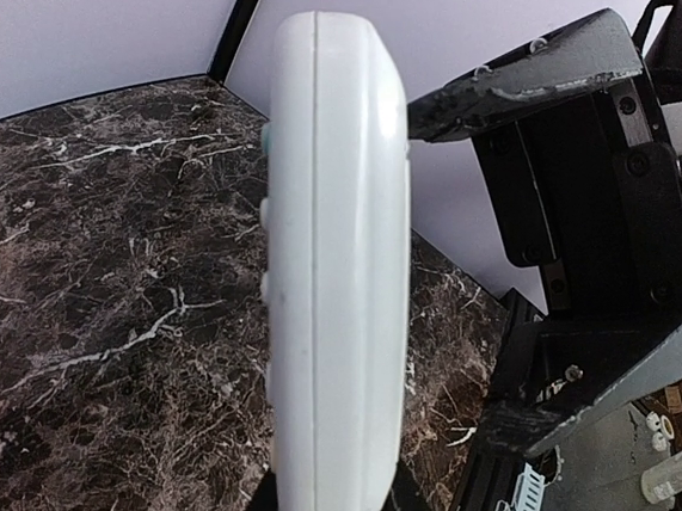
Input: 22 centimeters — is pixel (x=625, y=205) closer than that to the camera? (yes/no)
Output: yes
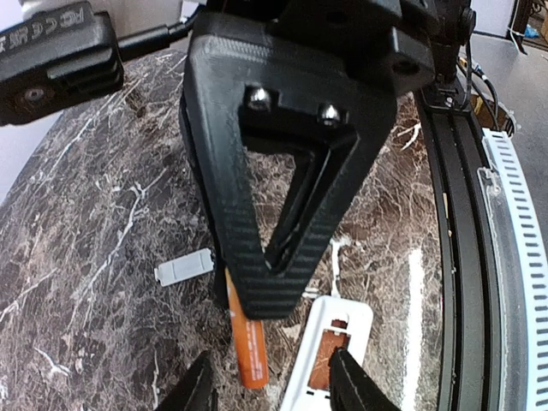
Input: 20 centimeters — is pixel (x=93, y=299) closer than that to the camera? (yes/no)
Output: no
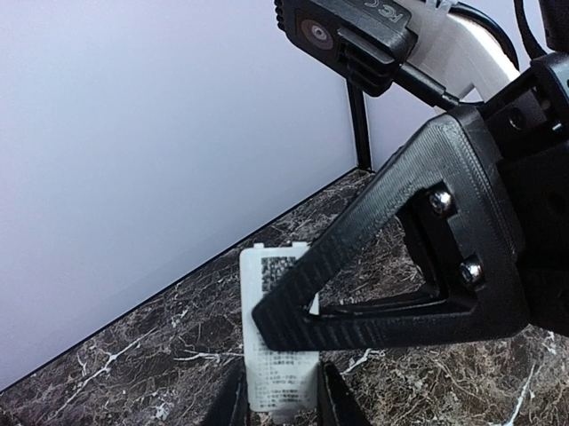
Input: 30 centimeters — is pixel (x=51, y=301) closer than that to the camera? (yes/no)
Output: no
